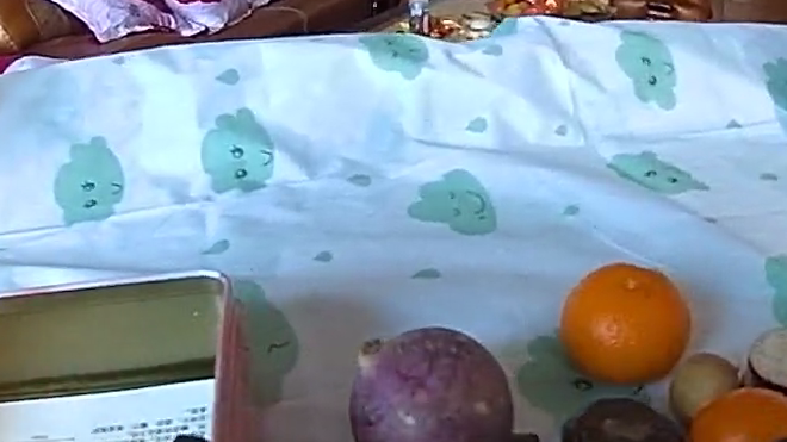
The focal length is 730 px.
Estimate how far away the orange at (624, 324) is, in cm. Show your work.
True size ≈ 4.5 cm
Edge pixels: (562, 311), (688, 339)
Apparent size = sqrt((688 - 562)^2 + (339 - 311)^2) = 129 px
Depth = focal length * true size / apparent size = 730 * 4.5 / 129 = 25.5 cm
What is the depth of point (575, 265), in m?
0.328
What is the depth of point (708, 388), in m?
0.222
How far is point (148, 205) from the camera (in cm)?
37.1
